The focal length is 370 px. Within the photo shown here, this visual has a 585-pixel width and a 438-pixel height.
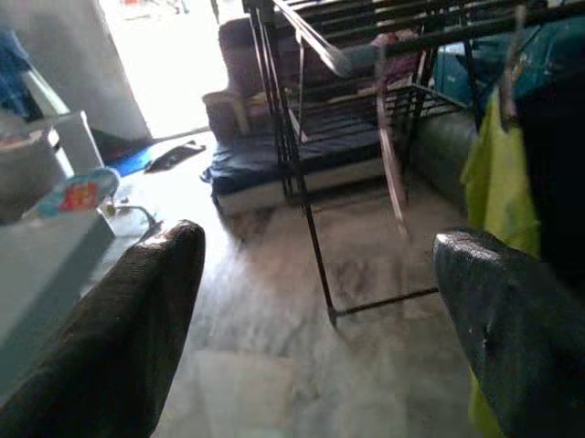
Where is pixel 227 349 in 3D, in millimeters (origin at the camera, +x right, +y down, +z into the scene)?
(-211, 400, 1134)

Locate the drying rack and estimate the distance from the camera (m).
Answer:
[315,245], 1.086 m

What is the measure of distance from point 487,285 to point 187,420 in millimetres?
1067

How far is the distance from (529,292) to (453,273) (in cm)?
2.5

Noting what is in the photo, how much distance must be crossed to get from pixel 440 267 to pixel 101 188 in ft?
5.824

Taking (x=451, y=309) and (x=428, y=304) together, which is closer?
(x=451, y=309)

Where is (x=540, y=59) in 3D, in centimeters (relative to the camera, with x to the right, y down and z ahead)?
(65.8, -42.9, 99.6)

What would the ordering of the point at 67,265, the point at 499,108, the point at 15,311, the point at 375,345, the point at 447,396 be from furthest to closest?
the point at 375,345 → the point at 447,396 → the point at 499,108 → the point at 67,265 → the point at 15,311

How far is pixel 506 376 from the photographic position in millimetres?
68

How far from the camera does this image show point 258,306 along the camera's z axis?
1265 millimetres

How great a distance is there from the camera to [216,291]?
1.363 meters

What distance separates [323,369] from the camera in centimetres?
101.9

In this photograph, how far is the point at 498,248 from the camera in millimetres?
80

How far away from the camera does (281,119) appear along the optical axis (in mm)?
1393

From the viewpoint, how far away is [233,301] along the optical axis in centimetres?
130.7

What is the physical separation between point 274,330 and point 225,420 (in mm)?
298

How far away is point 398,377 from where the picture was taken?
960 millimetres

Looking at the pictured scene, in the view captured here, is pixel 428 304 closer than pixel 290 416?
No
